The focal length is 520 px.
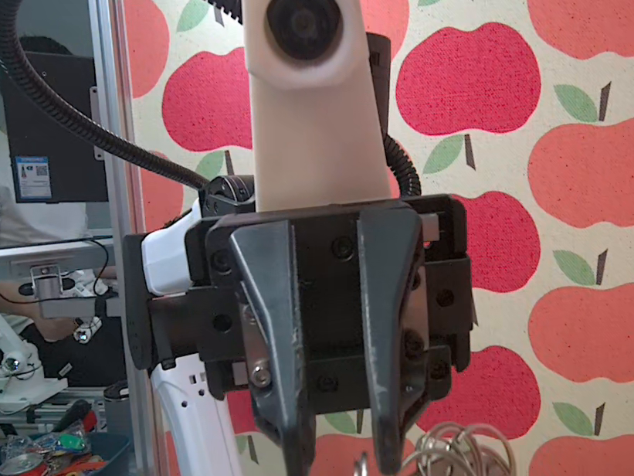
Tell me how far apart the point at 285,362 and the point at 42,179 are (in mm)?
938

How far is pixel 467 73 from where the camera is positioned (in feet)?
2.245

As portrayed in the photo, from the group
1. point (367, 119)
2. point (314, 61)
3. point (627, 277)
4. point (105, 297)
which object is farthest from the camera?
point (105, 297)

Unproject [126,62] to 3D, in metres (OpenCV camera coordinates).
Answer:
(-0.271, -0.236, 0.790)

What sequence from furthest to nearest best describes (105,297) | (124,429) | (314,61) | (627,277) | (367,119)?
1. (124,429)
2. (105,297)
3. (627,277)
4. (367,119)
5. (314,61)

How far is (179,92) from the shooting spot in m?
0.780

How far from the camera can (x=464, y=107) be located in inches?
27.14

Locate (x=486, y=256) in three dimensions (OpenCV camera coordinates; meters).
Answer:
(0.238, 0.024, 0.701)

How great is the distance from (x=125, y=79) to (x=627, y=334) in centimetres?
78.6

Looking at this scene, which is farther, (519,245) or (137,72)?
(137,72)

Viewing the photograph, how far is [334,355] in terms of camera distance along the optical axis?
182mm

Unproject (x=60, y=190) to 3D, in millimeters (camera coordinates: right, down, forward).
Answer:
(-436, -75, 943)

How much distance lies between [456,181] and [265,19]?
58.4 cm

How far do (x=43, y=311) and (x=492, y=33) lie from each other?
83.2cm

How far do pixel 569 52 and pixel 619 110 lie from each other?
9.5 centimetres

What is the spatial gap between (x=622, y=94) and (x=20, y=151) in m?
0.927

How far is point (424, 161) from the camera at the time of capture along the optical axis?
70.7cm

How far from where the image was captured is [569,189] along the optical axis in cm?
67.1

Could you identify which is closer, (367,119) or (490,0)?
(367,119)

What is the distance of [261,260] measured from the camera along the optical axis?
15.6 centimetres

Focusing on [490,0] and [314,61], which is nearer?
[314,61]

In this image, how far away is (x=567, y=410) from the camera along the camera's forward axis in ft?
2.292

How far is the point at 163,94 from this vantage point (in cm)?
78.6
